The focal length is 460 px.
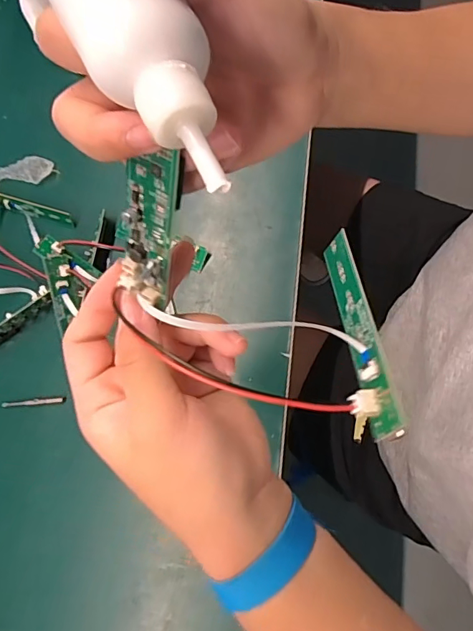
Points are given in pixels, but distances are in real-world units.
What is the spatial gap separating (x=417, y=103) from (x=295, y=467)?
0.421 m

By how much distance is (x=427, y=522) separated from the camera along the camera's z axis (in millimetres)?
370

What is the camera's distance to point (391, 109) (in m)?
0.225

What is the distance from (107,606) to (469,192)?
0.577 metres

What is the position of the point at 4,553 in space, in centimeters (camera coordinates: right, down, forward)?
(-16.9, 17.7, 39.8)

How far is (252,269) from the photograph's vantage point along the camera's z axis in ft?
1.292

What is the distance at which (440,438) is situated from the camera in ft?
0.985

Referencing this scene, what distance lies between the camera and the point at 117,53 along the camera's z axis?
125mm

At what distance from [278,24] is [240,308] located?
258 millimetres

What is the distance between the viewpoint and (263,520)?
20.5 centimetres

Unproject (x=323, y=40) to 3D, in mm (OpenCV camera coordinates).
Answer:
(36, -112, 172)

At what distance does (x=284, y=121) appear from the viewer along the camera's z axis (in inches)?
7.36

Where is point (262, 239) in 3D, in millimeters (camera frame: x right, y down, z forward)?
(27, -69, 396)

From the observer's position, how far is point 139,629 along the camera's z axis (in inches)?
14.53

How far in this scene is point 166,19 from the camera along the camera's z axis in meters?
0.122
